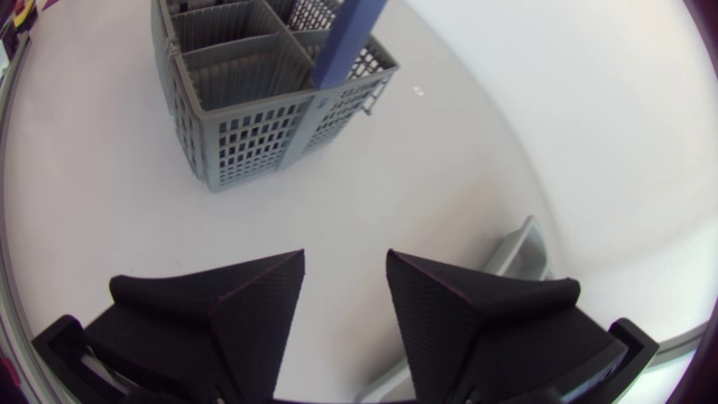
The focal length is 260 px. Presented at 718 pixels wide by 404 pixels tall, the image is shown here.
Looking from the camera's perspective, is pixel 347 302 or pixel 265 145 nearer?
pixel 265 145

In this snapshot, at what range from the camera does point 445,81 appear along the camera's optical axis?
17.67 inches

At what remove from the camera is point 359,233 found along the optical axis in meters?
0.247

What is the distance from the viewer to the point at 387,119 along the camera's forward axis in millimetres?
325

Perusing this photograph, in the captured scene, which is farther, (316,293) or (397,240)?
(397,240)

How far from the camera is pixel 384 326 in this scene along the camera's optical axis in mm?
221

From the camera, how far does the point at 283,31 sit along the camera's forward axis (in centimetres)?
14.2

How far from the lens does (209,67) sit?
131 millimetres

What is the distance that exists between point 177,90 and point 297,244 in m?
0.156

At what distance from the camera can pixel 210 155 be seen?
0.441 feet

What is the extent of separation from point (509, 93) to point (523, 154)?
0.151 metres

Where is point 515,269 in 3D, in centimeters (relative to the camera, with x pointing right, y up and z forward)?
(27.2, -13.2, 33.8)

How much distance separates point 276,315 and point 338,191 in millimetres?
180

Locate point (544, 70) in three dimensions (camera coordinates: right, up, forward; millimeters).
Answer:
(439, 267, 399)

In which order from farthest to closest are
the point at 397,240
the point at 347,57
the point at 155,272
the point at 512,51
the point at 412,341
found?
the point at 512,51
the point at 397,240
the point at 155,272
the point at 347,57
the point at 412,341

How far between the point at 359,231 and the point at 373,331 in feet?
0.328

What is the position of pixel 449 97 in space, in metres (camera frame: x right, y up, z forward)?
(0.187, 0.171, 0.428)

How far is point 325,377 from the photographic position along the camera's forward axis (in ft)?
0.589

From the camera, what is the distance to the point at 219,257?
18.3 cm

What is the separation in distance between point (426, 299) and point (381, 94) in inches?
12.58

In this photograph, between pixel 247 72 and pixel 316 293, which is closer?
pixel 247 72

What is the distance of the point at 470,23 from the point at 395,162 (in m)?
0.478

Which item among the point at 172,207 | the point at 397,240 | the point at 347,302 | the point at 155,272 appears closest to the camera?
the point at 155,272
